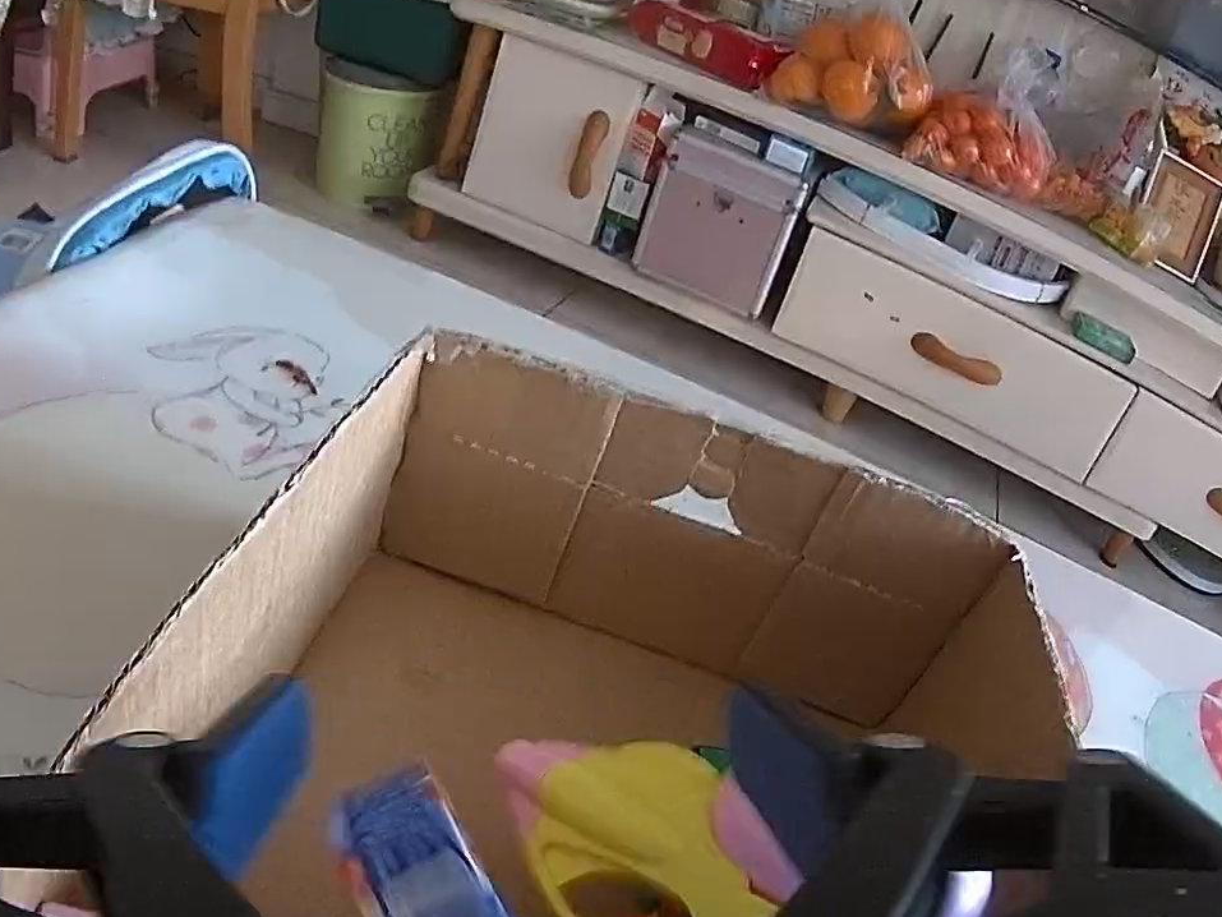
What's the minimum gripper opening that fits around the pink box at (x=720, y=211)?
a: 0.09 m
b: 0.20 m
b
